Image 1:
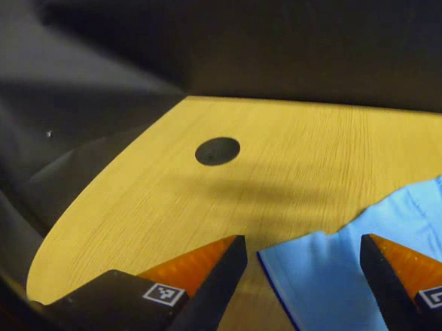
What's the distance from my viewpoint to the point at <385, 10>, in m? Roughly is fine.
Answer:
About 0.14 m
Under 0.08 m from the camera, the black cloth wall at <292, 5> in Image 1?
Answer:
No
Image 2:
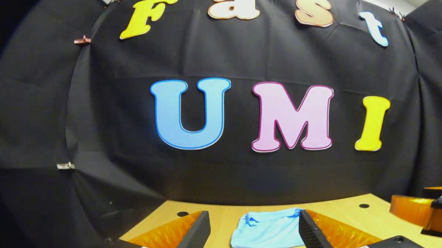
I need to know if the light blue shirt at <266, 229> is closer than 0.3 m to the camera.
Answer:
No
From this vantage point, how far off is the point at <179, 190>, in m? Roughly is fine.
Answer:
About 0.81 m
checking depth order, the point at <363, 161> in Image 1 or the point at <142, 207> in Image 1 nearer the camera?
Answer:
The point at <363, 161> in Image 1
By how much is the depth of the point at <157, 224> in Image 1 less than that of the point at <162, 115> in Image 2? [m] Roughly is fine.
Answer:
0.53 m
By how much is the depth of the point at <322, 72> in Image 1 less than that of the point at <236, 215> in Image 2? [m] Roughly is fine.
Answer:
0.45 m
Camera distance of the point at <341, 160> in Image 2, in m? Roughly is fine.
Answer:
About 0.68 m
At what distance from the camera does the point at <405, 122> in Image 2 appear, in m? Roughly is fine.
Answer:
About 0.59 m
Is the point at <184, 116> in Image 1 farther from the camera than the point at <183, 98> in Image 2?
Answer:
No
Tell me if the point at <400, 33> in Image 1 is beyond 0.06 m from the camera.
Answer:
Yes
